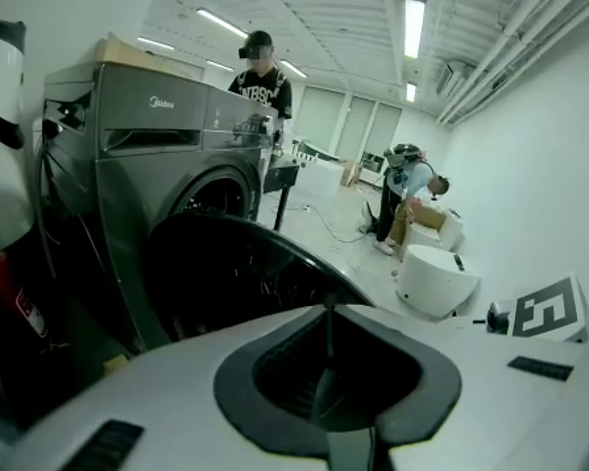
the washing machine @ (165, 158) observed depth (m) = 0.32
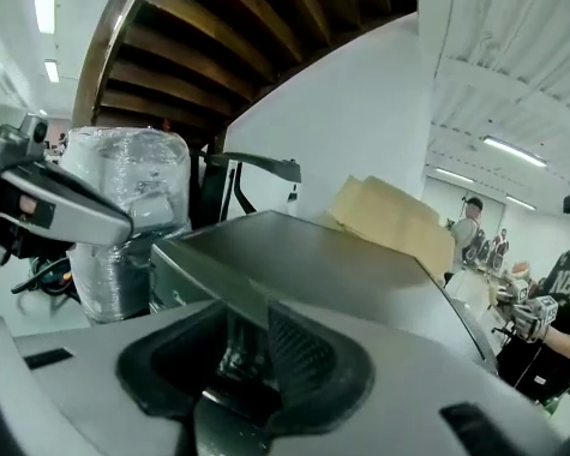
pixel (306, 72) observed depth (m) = 1.17
